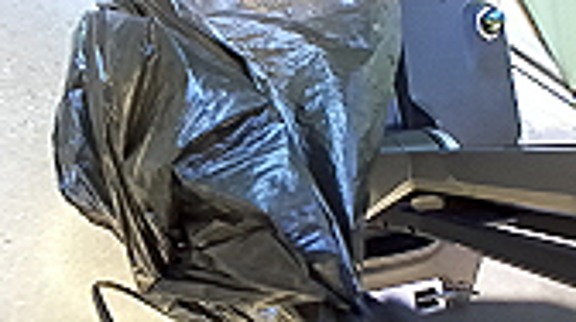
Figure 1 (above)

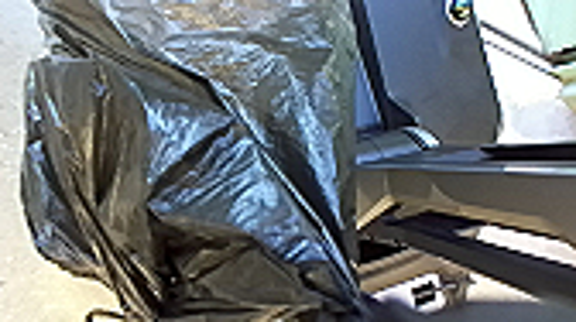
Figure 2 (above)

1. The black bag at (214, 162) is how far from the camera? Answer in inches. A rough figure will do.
~5 inches
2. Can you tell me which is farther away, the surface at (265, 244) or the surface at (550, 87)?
the surface at (550, 87)
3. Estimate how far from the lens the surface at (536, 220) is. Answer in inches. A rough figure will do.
~6 inches
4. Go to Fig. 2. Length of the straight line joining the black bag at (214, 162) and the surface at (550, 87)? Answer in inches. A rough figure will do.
~52 inches
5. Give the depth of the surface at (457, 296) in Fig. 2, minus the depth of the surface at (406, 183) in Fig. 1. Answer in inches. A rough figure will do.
8 inches
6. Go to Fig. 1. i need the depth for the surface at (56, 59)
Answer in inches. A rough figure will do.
~25 inches
